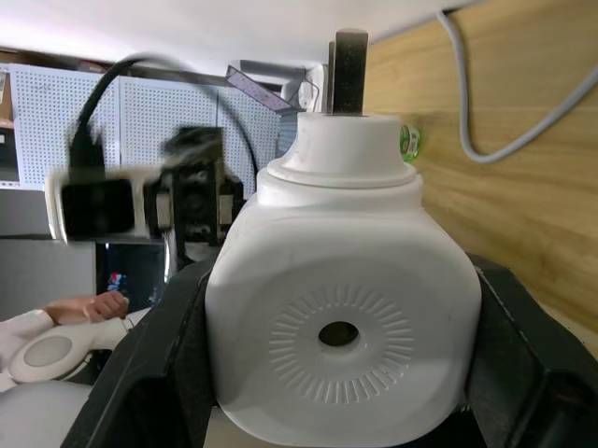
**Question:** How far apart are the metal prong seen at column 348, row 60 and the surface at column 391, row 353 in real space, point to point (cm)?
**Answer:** 6.2 centimeters

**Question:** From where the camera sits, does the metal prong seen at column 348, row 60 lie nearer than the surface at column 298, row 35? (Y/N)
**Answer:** Y

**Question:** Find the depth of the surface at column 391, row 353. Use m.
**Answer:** 0.076 meters

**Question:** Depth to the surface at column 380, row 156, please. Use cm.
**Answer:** 7.1 centimeters

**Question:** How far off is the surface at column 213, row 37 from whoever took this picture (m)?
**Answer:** 0.729 meters

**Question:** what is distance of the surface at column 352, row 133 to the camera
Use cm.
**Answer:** 6.9 centimeters

